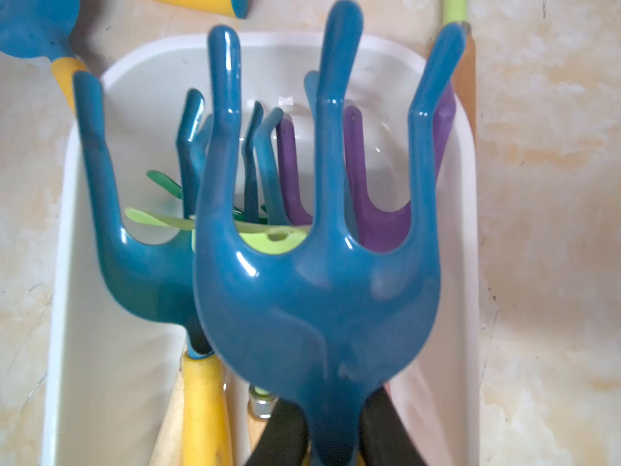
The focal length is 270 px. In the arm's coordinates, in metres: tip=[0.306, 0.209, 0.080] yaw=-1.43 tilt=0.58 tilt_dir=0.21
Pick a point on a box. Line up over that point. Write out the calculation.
Box: at (83, 350)
Spot straight below the gripper: (331, 386)
Offset right in the picture ≈ -0.102 m
Offset up in the picture ≈ 0.006 m
Picture right, in the arm's axes = (cos(yaw), sin(yaw)) = (cos(-1.43), sin(-1.43)) = (0.140, -0.990)
Picture up, in the arm's axes = (-sin(yaw), cos(yaw)) = (0.990, 0.140)
Move = offset right × picture right + offset up × picture up = -0.102 × (0.140, -0.990) + 0.006 × (0.990, 0.140) = (-0.008, 0.102) m
Goal = tip + move = (0.306, 0.209) + (-0.008, 0.102) = (0.298, 0.311) m
Length of the move = √((-0.008)² + 0.102²) = 0.102 m
Lined up before moving (within 0.02 m)? 0.102 ≥ 0.02, so no
